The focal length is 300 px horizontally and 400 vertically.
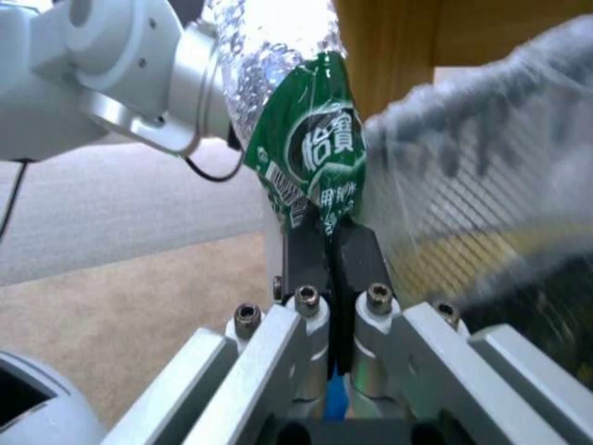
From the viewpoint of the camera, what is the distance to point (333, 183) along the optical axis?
0.121m

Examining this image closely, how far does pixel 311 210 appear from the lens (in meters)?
0.128

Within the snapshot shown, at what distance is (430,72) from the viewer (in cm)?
91.3

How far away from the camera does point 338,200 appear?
12.4 centimetres

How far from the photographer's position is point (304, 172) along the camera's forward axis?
122mm

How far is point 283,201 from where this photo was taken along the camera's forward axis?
129mm
